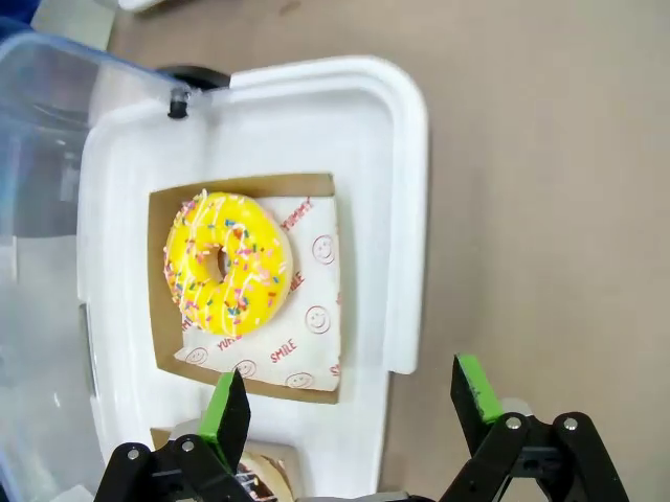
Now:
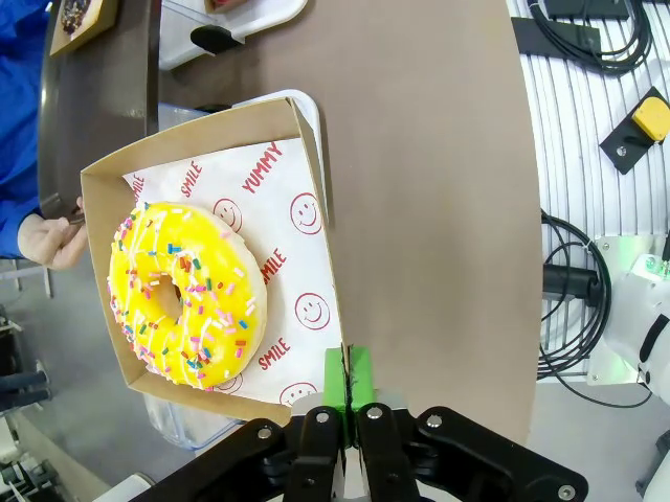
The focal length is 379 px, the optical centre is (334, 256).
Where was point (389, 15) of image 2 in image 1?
out of view
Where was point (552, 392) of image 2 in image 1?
hidden
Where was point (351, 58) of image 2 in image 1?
[496, 24]
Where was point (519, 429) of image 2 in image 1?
out of view
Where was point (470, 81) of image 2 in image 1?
out of view
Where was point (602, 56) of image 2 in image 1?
out of view
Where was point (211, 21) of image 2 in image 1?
out of view
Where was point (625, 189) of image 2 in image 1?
out of view
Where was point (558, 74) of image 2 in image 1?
out of view
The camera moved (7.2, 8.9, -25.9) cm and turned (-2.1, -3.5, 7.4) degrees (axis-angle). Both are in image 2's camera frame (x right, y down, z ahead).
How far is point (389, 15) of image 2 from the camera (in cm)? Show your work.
In image 1: out of view, so can't triangulate
Depth ≈ 41.0 cm
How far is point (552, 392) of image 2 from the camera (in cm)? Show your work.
In image 1: hidden, so can't triangulate
Depth ≈ 118.5 cm
